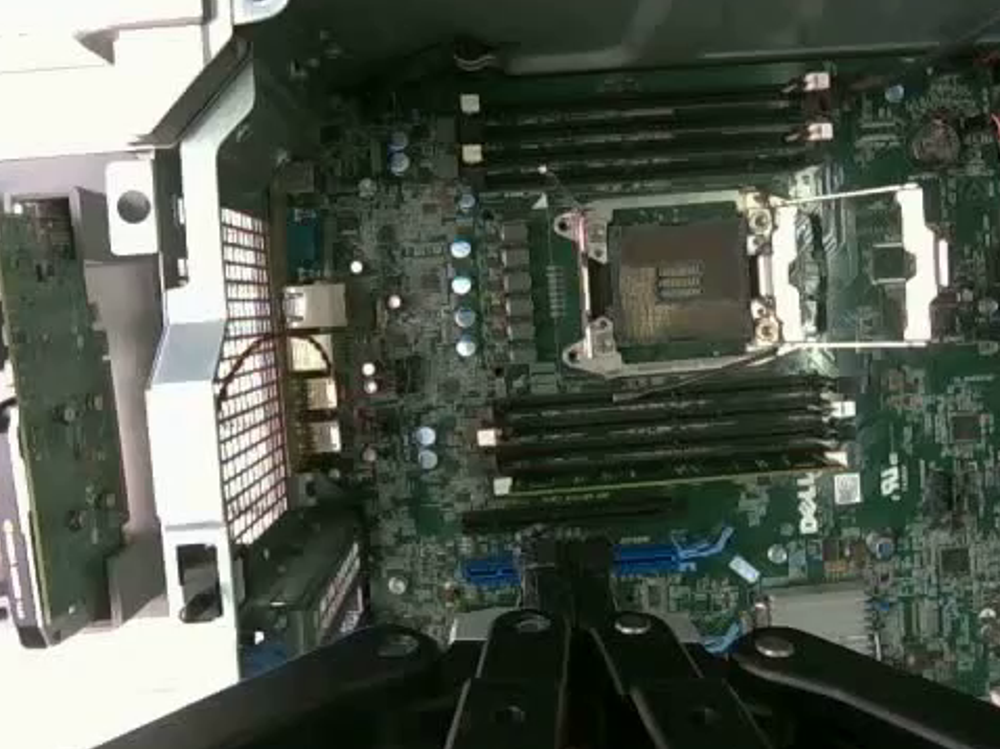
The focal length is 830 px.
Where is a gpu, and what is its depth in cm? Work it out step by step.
Pixel: (59, 396)
Endpoints: (50, 200), (77, 630)
Span in pixels = sqrt((77 - 50)^2 + (630 - 200)^2) = 431 px
Real span: about 16.3 cm
Distance = focal length * real span / span in pixels = 830 * 16.3 / 431 = 31.4 cm
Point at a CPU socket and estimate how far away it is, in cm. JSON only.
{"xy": [680, 279], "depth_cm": 35.0}
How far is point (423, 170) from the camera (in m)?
0.348
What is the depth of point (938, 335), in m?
0.304
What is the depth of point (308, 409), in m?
0.334
